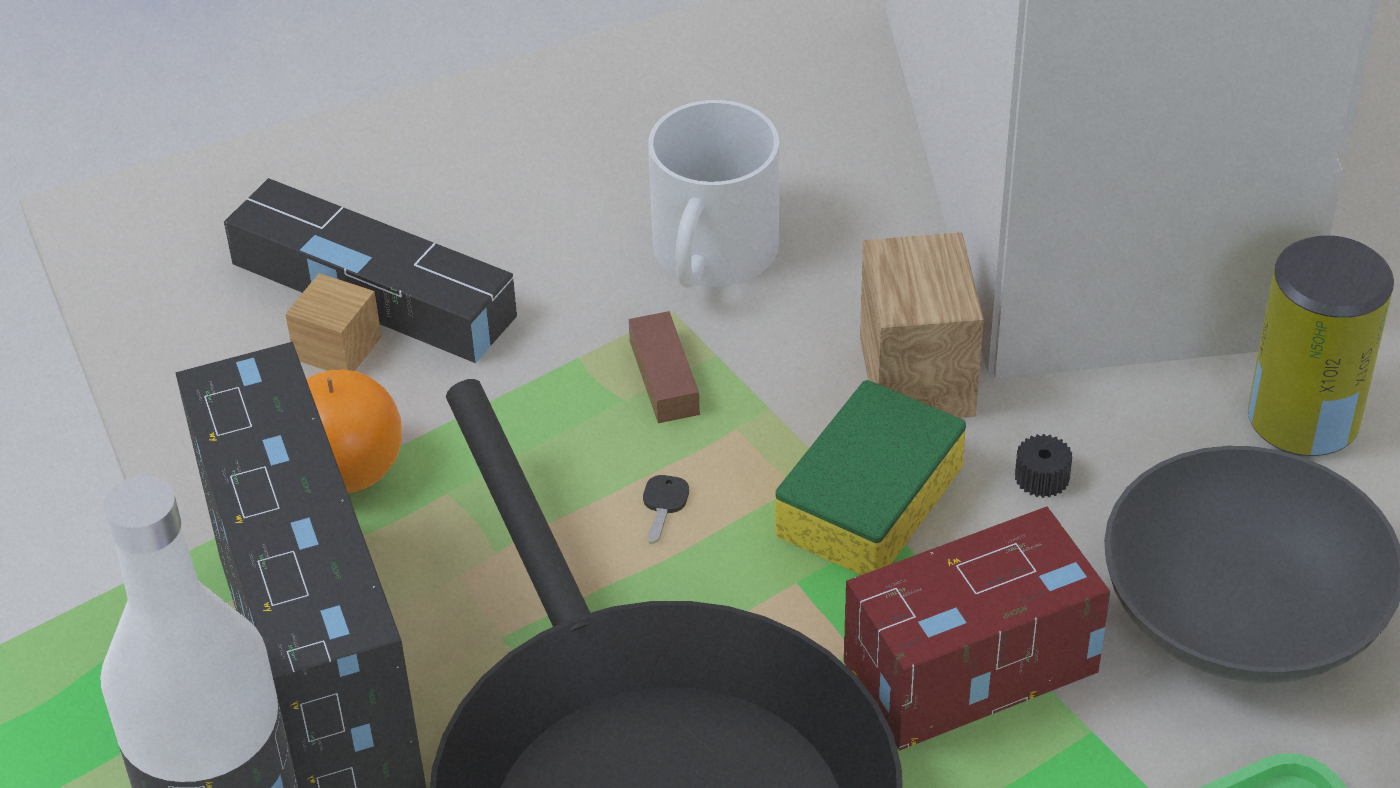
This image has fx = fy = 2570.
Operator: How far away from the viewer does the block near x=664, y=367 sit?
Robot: 1.54 m
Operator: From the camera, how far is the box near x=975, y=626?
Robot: 1.33 m
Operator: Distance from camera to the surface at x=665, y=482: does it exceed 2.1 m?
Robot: No
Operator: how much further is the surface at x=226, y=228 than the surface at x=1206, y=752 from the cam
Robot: 0.26 m
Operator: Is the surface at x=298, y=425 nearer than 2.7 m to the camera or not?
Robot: Yes
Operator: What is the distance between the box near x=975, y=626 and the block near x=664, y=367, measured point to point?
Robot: 0.30 m
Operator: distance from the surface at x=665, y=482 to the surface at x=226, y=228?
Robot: 0.34 m
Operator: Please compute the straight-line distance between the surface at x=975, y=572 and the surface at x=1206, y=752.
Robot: 0.16 m
